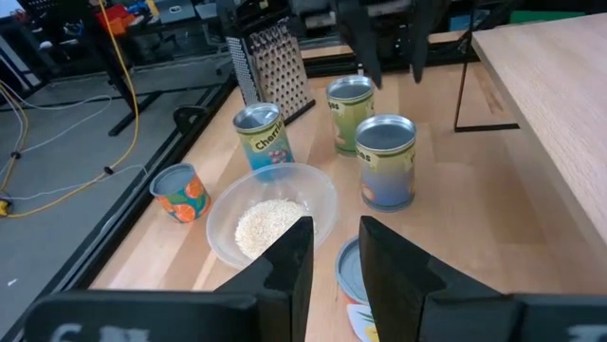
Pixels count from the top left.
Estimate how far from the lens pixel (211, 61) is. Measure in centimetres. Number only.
365
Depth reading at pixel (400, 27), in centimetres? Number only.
61
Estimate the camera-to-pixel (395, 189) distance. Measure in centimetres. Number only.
36
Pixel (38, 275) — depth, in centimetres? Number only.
168
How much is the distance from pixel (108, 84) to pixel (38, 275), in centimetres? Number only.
296
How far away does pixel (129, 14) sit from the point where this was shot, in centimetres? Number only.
208
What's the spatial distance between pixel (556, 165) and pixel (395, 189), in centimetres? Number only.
17
